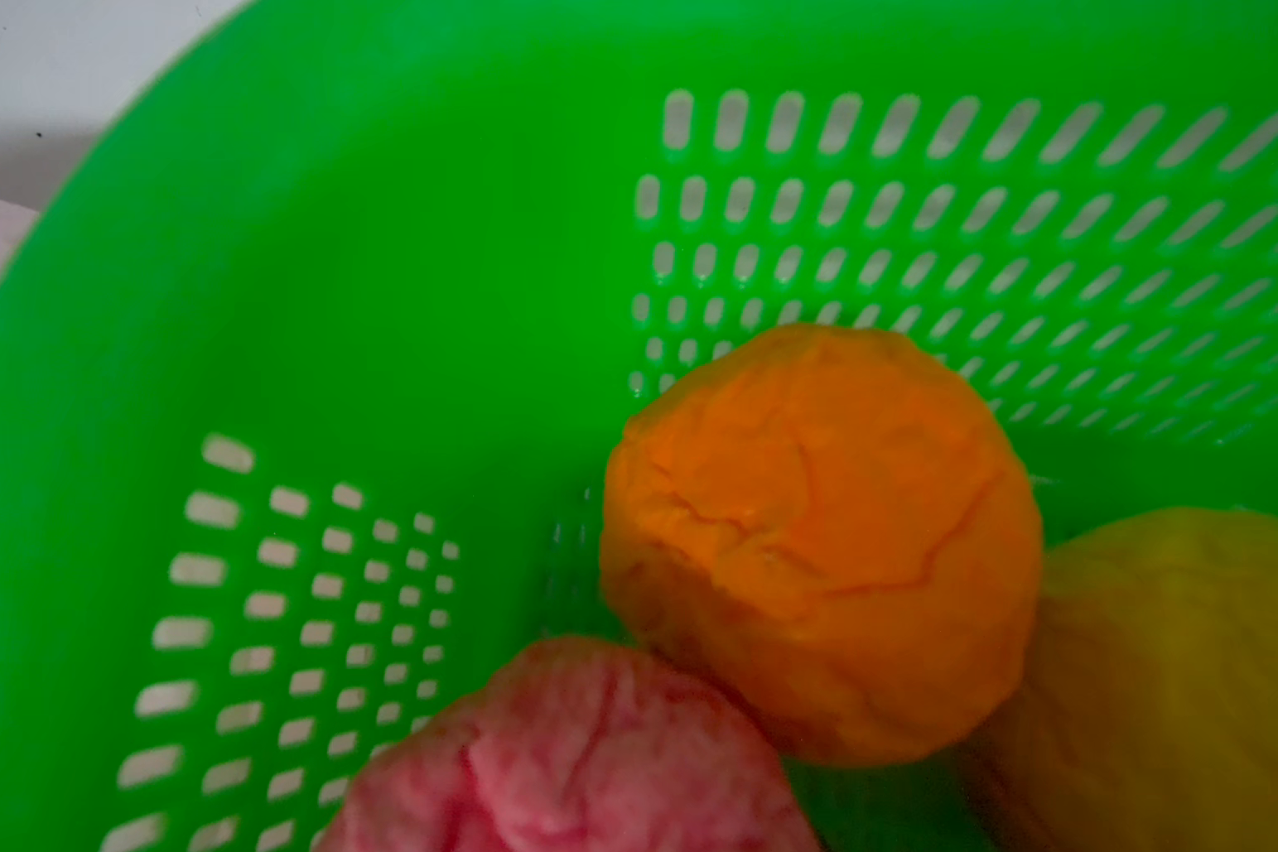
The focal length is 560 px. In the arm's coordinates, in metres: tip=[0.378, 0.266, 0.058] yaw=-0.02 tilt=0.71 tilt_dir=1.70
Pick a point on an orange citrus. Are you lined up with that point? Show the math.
Orange citrus: pixel (817, 552)
Going straight down, the gripper lands at: (570, 806)
Offset right in the picture ≈ 0.037 m
Offset up in the picture ≈ 0.037 m
Picture right, in the arm's axes = (cos(yaw), sin(yaw)) = (cos(-0.02), sin(-0.02)) = (1.000, -0.020)
Picture up, in the arm's axes = (-sin(yaw), cos(yaw)) = (0.020, 1.000)
Move = offset right * picture right + offset up * picture up = 0.037 * (1.000, -0.020) + 0.037 * (0.020, 1.000) = (0.038, 0.036) m
New position = tip + move = (0.378, 0.266) + (0.038, 0.036) = (0.416, 0.302) m
Distance to move = sqrt(0.038^2 + 0.036^2) = 0.052 m
Lined up (within 0.02 m)? 0.052 >= 0.02, so no
